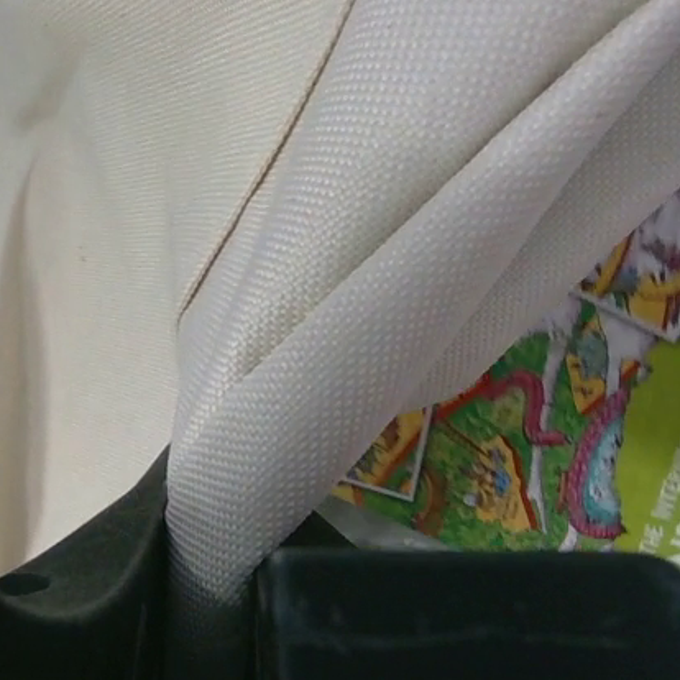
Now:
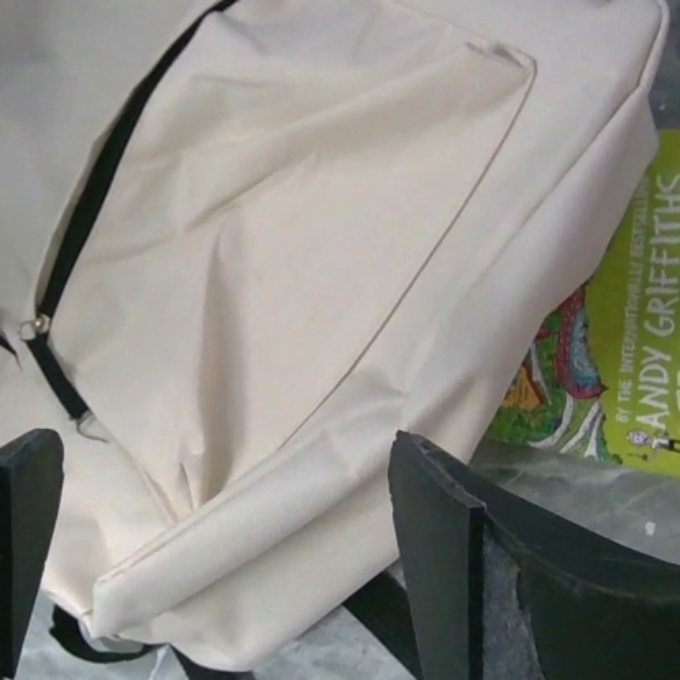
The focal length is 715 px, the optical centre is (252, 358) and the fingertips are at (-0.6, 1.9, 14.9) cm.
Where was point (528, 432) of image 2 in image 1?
[503, 552]
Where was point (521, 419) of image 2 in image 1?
[500, 540]
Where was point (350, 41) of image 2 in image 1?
out of view
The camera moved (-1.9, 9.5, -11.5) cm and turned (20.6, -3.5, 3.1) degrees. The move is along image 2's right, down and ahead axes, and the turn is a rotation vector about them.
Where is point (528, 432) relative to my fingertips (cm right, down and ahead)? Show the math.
Same point in image 1: (503, 552)
Lens distortion: small
Without the rotation = (503, 552) rotated by (-20.6, 3.5, -3.1) degrees = (627, 864)
Shift in y = 864 - 432 = 432 px
Pixels from centre = 864 - 358 = 506 px
Depth = (focal length × move down - pixels from centre × move ahead) / shift = (715 × 9.5 - 506 × (-11.5)) / 432 = (6792.5 - (-5819)) / 432 = 12611.5 / 432 = 29.2 cm
Right of the camera = (x - centre x) × depth / focal length = (528 - 252) × 29.2 / 715 = 11.3 cm
Down from the camera = (y - centre y) × depth / focal length = (432 - 358) × 29.2 / 715 = 3.0 cm
From the fingertips = (right, down, depth) - fingertips = (11.3, 3.0, 29.2) - (-0.6, 1.9, 14.9) = (11.9, 1.1, 14.3) cm
Between the fingers? no
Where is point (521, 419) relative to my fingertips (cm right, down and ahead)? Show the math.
Same point in image 1: (500, 540)
Lens distortion: small
Without the rotation = (500, 540) rotated by (-20.6, 3.5, -3.1) degrees = (620, 847)
Shift in y = 847 - 419 = 428 px
Pixels from centre = 847 - 358 = 489 px
Depth = (focal length × move down - pixels from centre × move ahead) / shift = (715 × 9.5 - 489 × (-11.5)) / 428 = (6792.5 - (-5623.5)) / 428 = 12416 / 428 = 29.0 cm
Right of the camera = (x - centre x) × depth / focal length = (521 - 252) × 29.0 / 715 = 10.9 cm
Down from the camera = (y - centre y) × depth / focal length = (419 - 358) × 29.0 / 715 = 2.5 cm
From the fingertips = (right, down, depth) - fingertips = (10.9, 2.5, 29.0) - (-0.6, 1.9, 14.9) = (11.5, 0.6, 14.1) cm
Between the fingers? no
